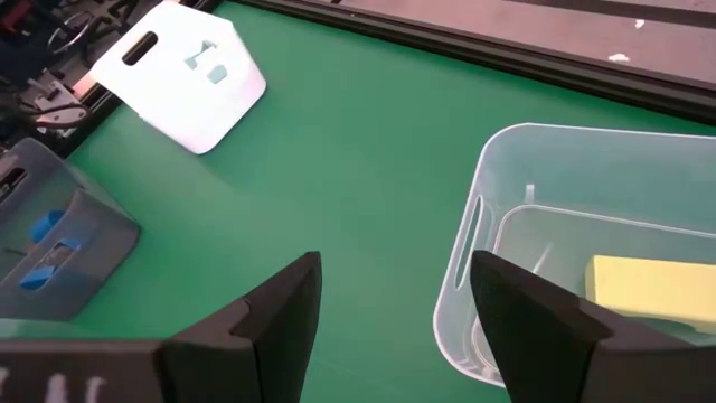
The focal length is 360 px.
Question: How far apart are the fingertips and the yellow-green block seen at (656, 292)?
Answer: 16.3 centimetres

